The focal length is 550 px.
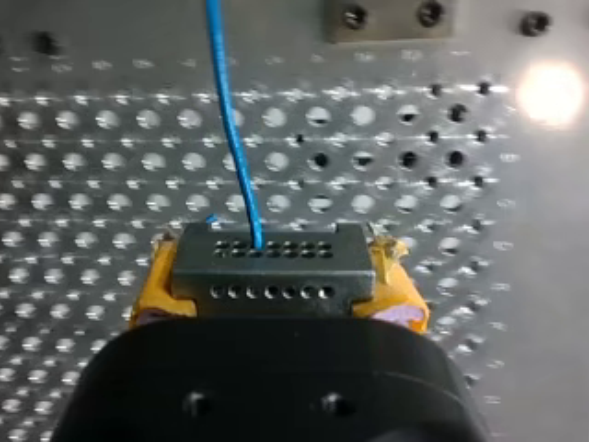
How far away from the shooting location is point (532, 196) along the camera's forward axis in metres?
0.253

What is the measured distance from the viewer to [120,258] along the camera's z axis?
11.05 inches

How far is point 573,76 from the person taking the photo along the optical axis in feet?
0.780

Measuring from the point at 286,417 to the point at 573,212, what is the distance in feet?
0.729

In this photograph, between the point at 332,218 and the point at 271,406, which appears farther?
the point at 332,218

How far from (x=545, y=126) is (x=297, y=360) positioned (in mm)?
205

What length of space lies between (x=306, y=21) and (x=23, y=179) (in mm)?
160

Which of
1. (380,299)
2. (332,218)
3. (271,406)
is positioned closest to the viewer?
(271,406)

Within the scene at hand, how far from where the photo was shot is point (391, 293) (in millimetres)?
119

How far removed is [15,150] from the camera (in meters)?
0.270

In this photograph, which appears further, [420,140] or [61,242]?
[61,242]

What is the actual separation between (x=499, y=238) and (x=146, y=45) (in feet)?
0.606

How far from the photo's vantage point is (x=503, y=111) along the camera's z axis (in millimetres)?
244

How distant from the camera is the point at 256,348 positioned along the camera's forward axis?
83 mm

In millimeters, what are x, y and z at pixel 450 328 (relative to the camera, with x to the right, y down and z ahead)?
(76, 53, 273)

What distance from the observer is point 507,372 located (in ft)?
0.907

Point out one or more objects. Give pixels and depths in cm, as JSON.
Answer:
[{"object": "connector", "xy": [269, 264], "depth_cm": 11.8}]

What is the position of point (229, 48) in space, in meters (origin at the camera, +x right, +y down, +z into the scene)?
(-0.029, -0.077, 0.247)
